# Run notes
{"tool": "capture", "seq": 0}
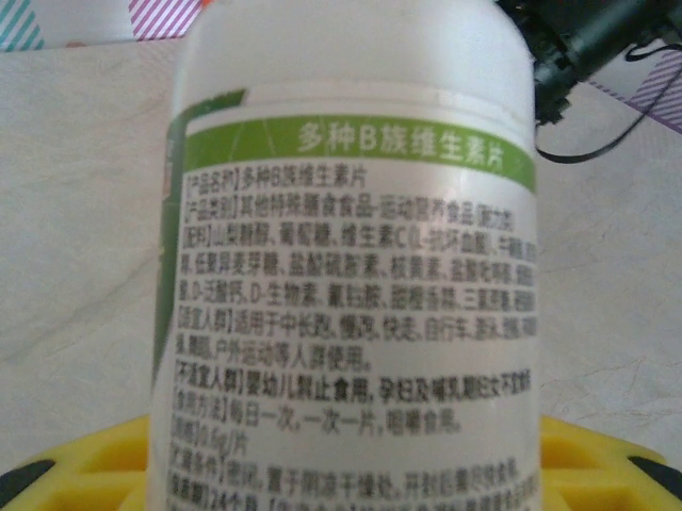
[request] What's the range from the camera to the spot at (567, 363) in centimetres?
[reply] Roughly 26.8 centimetres from the viewpoint.
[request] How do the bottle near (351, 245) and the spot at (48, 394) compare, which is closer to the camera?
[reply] The closer one is the bottle near (351, 245).
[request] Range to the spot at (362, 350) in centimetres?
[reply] It's 4.5 centimetres away.
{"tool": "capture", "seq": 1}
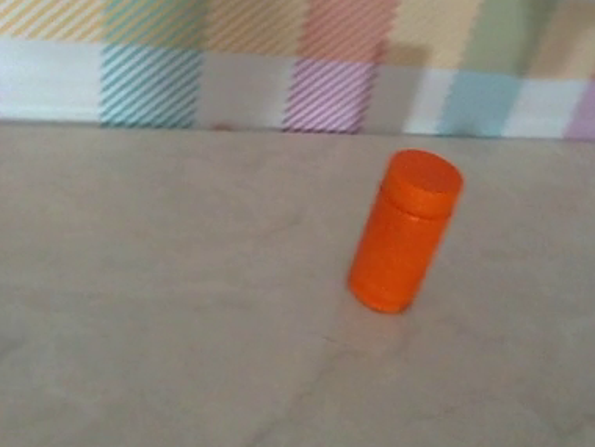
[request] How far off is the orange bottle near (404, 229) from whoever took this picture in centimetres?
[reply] About 40.1 centimetres from the camera.
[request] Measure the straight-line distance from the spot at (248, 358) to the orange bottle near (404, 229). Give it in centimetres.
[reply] About 12.8 centimetres apart.
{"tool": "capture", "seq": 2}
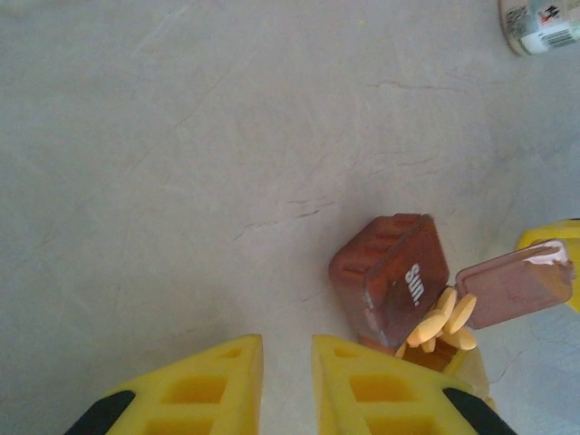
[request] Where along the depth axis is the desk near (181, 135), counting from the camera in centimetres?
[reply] Somewhere near 9.0 centimetres.
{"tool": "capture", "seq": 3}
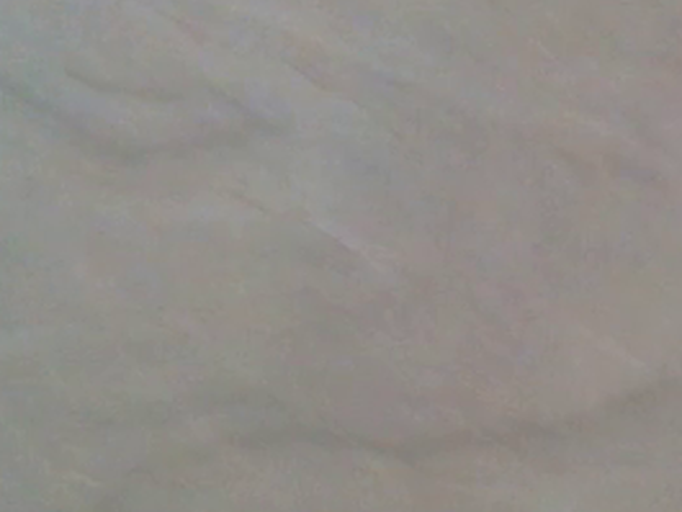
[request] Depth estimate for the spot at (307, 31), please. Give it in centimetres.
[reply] Around 38.1 centimetres.
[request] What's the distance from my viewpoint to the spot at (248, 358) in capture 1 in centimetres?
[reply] Approximately 39.3 centimetres.
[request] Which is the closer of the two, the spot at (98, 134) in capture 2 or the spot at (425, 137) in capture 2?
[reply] The spot at (98, 134) in capture 2 is nearer the lens.
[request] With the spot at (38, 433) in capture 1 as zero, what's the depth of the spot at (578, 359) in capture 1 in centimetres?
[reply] It's 12.6 centimetres farther away.
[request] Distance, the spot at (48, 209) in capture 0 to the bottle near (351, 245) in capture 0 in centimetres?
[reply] Roughly 31.0 centimetres.
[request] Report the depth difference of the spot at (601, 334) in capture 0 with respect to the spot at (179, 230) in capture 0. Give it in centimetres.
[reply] It's 23.3 centimetres deeper.
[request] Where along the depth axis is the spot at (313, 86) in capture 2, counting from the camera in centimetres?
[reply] It's 11.5 centimetres away.
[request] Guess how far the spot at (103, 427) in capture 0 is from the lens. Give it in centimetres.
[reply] The depth is 19.8 centimetres.
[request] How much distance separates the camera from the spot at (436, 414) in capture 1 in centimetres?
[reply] I'd say 39.1 centimetres.
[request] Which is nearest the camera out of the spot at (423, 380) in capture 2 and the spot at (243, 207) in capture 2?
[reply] It looks like the spot at (423, 380) in capture 2 is nearer.
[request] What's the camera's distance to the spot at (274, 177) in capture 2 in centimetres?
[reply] Somewhere near 10.7 centimetres.
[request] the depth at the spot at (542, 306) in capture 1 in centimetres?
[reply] The spot at (542, 306) in capture 1 sits about 49.0 centimetres away.
